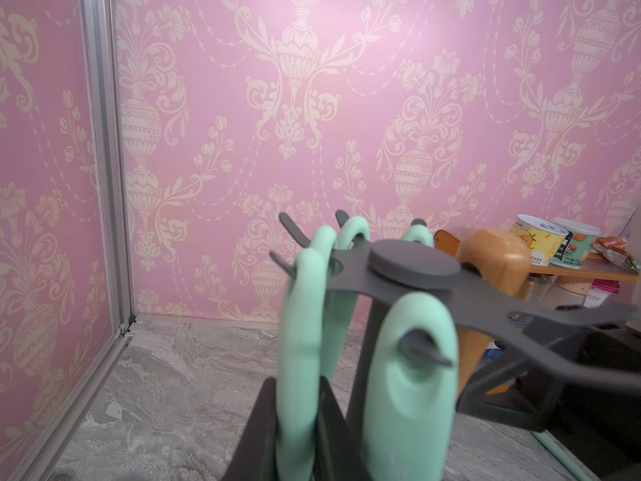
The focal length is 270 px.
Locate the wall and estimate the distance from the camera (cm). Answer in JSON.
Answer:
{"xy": [205, 125], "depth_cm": 49.2}

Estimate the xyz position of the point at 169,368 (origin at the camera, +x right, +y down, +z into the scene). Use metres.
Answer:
(-0.286, 0.226, 0.486)

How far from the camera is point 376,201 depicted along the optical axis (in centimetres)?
61.0

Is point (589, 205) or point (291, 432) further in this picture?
point (589, 205)

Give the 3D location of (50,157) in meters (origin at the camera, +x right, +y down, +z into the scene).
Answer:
(-0.382, -0.110, 0.344)

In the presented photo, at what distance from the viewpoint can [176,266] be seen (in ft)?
1.926

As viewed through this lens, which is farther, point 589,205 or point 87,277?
point 589,205

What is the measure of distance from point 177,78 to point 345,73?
0.305 meters

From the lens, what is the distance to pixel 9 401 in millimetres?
322

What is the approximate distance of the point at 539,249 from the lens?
0.500 m

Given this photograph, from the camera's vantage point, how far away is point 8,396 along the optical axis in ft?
1.048

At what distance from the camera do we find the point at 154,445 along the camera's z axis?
375 millimetres

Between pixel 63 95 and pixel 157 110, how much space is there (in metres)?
0.138

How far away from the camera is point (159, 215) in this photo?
0.538 meters

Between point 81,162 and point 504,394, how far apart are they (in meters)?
0.592

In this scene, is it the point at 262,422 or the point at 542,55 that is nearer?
the point at 262,422

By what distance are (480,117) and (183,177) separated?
0.613m

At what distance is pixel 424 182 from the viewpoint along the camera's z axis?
2.009ft
